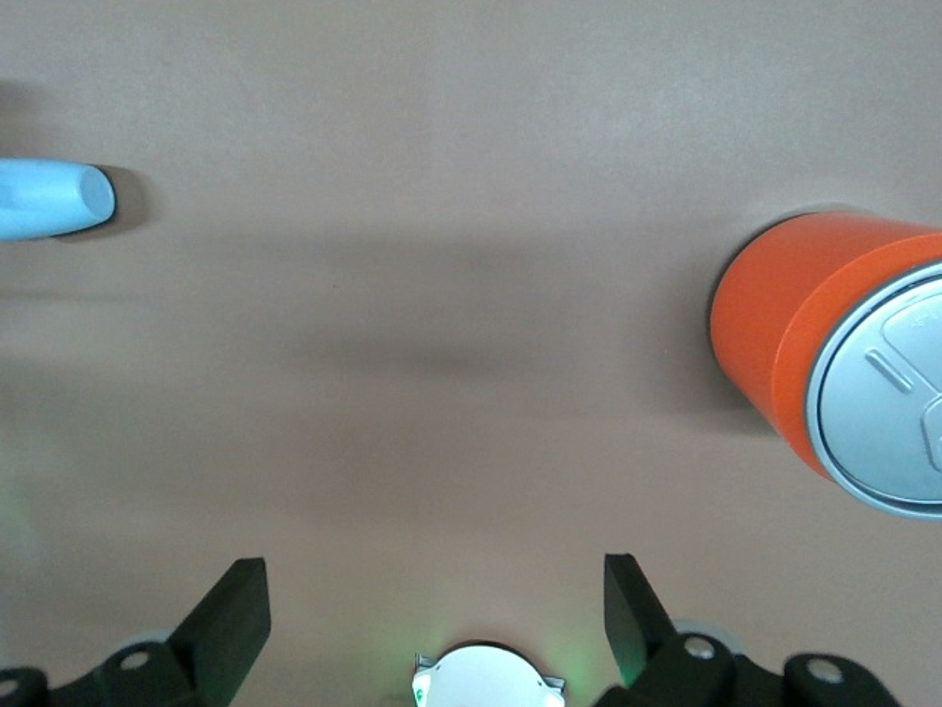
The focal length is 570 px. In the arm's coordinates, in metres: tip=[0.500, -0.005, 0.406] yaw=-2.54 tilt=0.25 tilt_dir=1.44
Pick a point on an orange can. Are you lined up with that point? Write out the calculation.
Orange can: at (826, 320)
Where the gripper would land: (530, 292)
Gap right in the picture: about 0.189 m
Gap up in the picture: about 0.023 m, ignoring height (the point only appears below the landing spot because of the viewpoint)
Picture right, in the arm's axes = (cos(yaw), sin(yaw)) = (cos(-2.54), sin(-2.54)) = (-0.824, -0.566)
Picture up, in the arm's axes = (-sin(yaw), cos(yaw)) = (0.566, -0.824)
Move = gap right * picture right + gap up * picture up = 0.189 * (-0.824, -0.566) + 0.023 * (0.566, -0.824) = (-0.143, -0.126) m
Target = tip + move = (0.500, -0.005) + (-0.143, -0.126) = (0.357, -0.131) m
Length of the move = sqrt((-0.143)^2 + (-0.126)^2) = 0.191 m
Lined up (within 0.02 m)? 0.191 >= 0.02, so no
